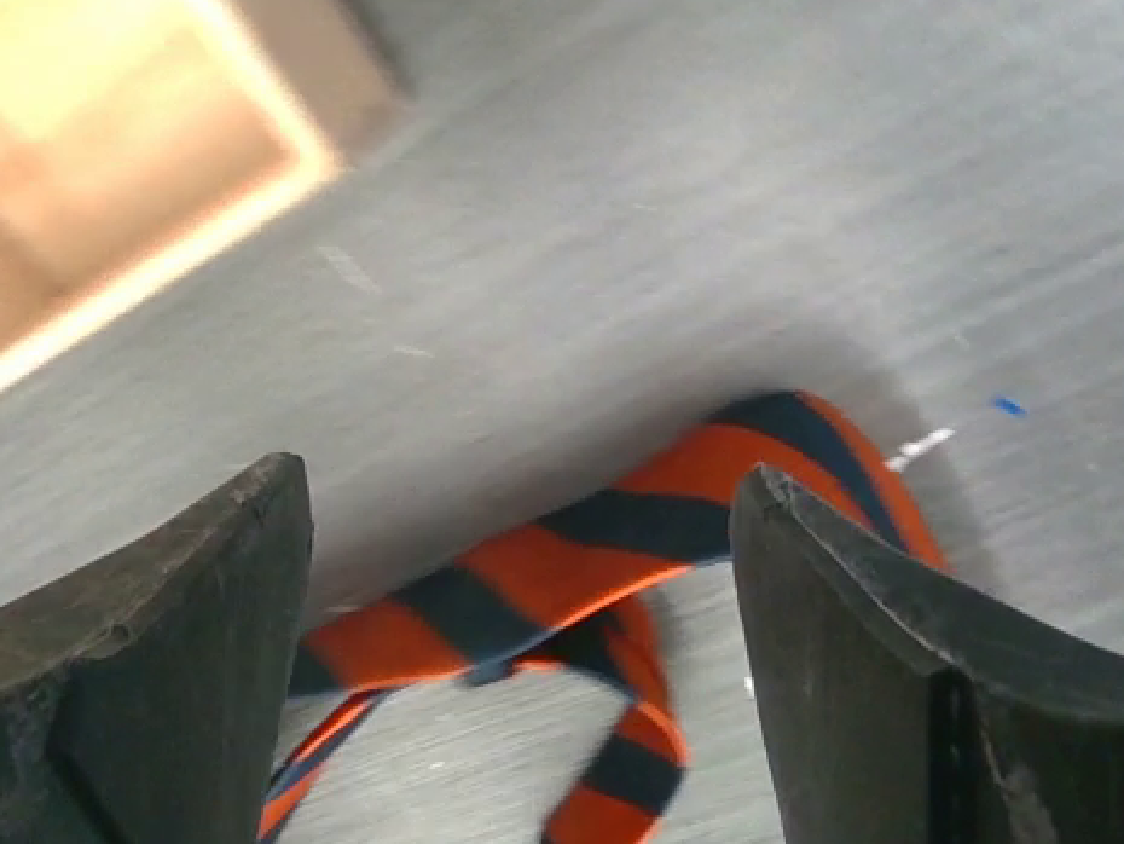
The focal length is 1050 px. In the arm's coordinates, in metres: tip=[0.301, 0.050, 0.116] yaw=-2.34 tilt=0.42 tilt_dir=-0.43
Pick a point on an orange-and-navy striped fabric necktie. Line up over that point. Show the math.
Orange-and-navy striped fabric necktie: pixel (532, 608)
Where the gripper would land: (590, 212)
Gap right in the image ≈ -0.009 m
Gap up in the image ≈ -0.098 m
Image right, in the arm's axes = (cos(yaw), sin(yaw)) = (cos(-2.34), sin(-2.34)) = (-0.696, -0.718)
Image up, in the arm's axes = (-sin(yaw), cos(yaw)) = (0.718, -0.696)
Move = gap right · image right + gap up · image up = -0.009 · (-0.696, -0.718) + (-0.098) · (0.718, -0.696) = (-0.064, 0.075) m
Target = tip + move = (0.301, 0.050) + (-0.064, 0.075) = (0.237, 0.125) m
Length of the move = √((-0.064)² + 0.075²) = 0.099 m
Lined up already (within 0.02 m)? 0.099 ≥ 0.02, so no
